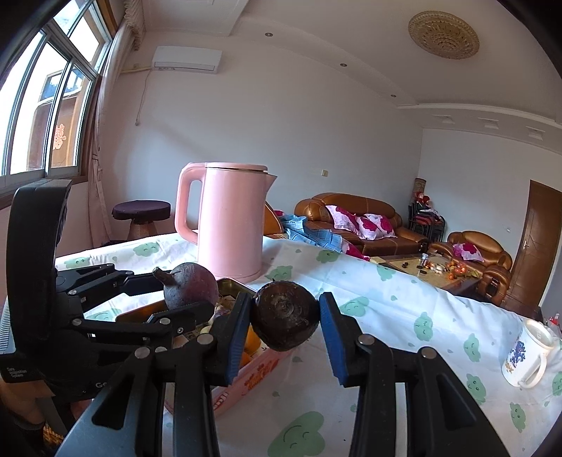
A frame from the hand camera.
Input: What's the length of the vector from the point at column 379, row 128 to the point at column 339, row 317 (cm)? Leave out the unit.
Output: 399.0
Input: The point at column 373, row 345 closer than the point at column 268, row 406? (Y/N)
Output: Y
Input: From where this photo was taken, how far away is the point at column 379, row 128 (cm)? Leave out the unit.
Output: 311.7
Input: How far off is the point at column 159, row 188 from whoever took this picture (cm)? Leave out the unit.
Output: 207.2
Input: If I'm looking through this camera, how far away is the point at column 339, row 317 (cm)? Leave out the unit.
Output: 9.3
